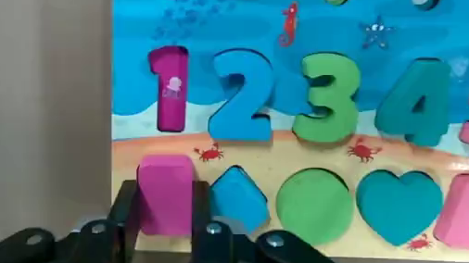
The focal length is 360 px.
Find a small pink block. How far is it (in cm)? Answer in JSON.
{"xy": [164, 176], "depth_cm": 14.9}
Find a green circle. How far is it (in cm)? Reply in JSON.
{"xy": [315, 201], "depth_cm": 17.2}
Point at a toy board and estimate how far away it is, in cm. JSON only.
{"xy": [297, 9], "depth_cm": 16.3}
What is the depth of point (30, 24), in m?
0.167
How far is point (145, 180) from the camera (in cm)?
14.9
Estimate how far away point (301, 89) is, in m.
0.169
